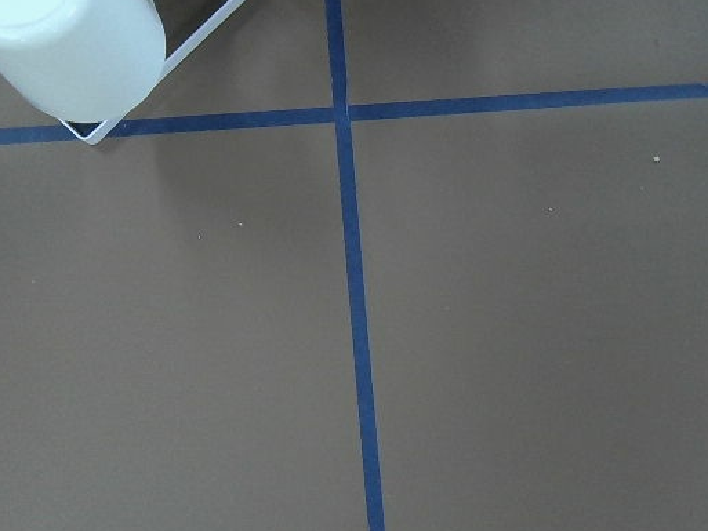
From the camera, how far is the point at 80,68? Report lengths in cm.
26.4cm
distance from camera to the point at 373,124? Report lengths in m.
0.411m
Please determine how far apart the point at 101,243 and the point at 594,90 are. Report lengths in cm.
33.2cm
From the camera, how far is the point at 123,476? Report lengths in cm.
39.8cm
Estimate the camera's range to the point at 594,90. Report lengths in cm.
42.1cm
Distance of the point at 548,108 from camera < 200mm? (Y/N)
N
